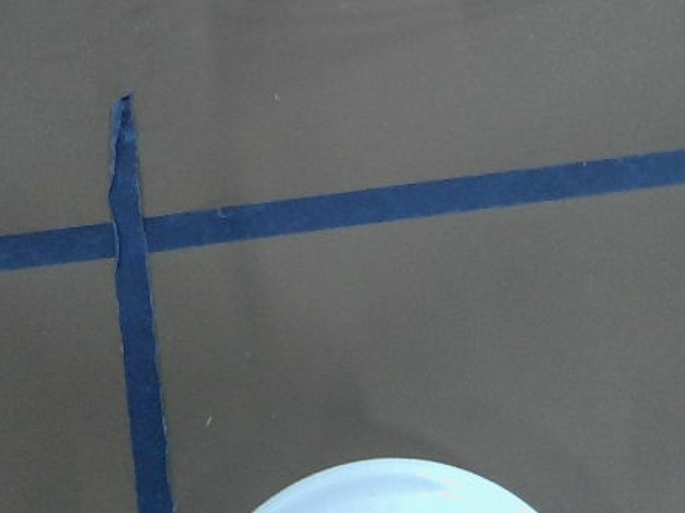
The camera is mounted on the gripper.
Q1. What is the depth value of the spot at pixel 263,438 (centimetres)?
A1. 19.2 cm

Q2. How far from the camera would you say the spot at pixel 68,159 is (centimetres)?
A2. 19.5 cm

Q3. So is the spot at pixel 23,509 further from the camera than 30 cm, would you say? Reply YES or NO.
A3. NO

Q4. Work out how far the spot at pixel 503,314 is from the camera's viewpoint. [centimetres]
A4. 19.9 cm

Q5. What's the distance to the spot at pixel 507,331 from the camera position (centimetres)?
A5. 19.8 cm

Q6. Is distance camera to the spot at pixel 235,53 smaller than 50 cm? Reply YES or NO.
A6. YES

